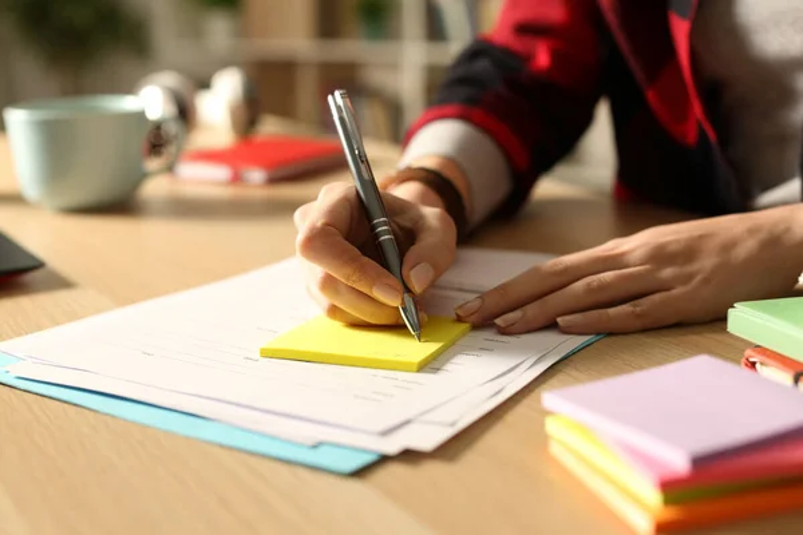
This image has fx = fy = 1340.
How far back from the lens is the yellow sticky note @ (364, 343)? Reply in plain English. Looks like 65.0 cm.
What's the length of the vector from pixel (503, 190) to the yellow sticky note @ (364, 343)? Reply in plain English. It comes to 30.6 cm.
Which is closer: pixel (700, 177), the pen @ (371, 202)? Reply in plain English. That's the pen @ (371, 202).
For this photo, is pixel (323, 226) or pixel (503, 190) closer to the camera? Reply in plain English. Pixel (323, 226), it seems.
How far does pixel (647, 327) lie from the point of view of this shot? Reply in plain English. I'd say 67.5 cm.
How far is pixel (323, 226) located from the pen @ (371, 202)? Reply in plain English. I'd say 3.4 cm.
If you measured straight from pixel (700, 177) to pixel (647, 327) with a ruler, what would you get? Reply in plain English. Around 31.4 cm, point to point.
